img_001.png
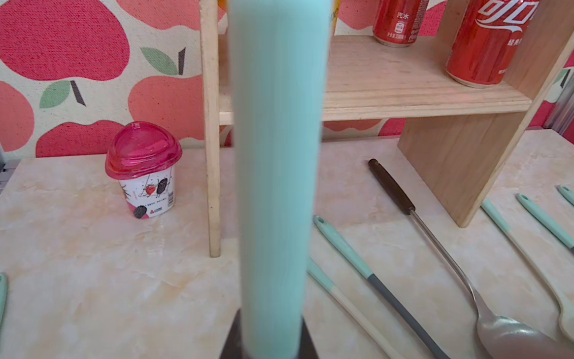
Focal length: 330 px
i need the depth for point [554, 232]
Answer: roughly 0.554 m
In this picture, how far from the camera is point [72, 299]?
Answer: roughly 0.393 m
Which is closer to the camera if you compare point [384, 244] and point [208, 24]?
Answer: point [208, 24]
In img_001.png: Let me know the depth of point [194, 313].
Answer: roughly 0.399 m
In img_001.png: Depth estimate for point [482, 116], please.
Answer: roughly 0.468 m
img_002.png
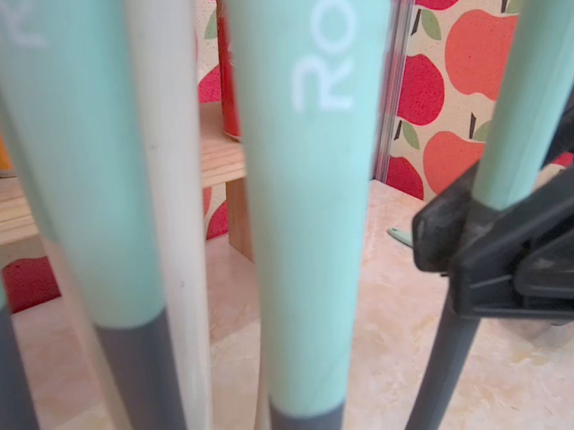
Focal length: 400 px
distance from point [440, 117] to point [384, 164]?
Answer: roughly 0.158 m
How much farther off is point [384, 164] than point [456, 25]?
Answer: roughly 0.172 m
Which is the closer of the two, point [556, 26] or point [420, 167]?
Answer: point [556, 26]
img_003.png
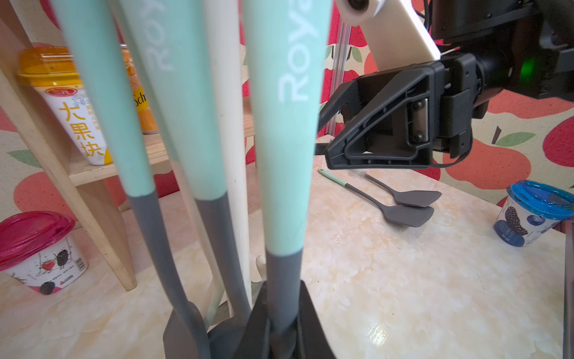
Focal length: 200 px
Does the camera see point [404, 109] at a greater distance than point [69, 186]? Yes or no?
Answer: no
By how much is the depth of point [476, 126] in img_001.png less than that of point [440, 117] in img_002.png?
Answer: 0.323 m
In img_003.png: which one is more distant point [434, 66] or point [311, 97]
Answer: point [434, 66]
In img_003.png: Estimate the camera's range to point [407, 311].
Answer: roughly 0.321 m
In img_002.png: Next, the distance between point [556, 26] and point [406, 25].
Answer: roughly 0.837 m
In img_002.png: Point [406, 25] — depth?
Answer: roughly 0.813 m
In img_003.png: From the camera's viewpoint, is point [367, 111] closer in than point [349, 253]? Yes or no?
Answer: yes
